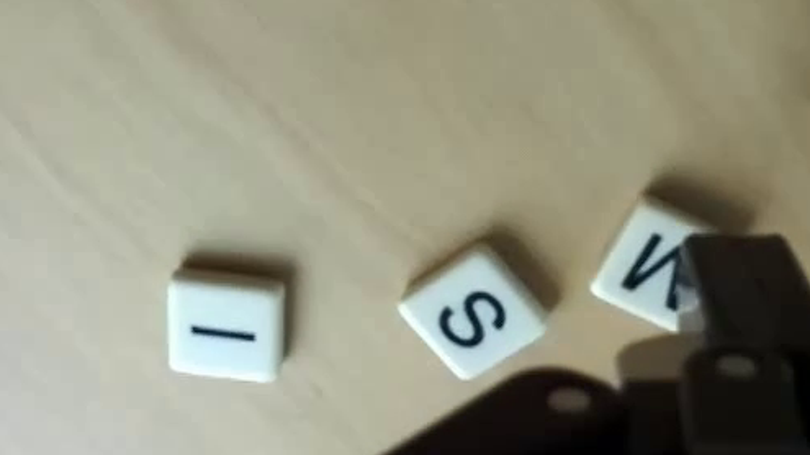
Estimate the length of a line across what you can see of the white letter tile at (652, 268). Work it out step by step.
Physical size ≈ 1.9 cm
Edges: (631, 314), (680, 209)
Size in the image = √((680 - 631)² + (314 - 209)²) = 116 px
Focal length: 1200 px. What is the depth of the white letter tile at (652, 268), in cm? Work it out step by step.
Distance = focal length · physical size / size in the image = 1200 · 1.9 / 116 = 19.7 cm
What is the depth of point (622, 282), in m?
0.190
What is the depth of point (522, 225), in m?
0.191
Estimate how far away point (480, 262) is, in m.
0.189
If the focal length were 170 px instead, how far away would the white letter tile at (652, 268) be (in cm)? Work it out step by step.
Distance = focal length · physical size / size in the image = 170 · 1.9 / 116 = 2.8 cm
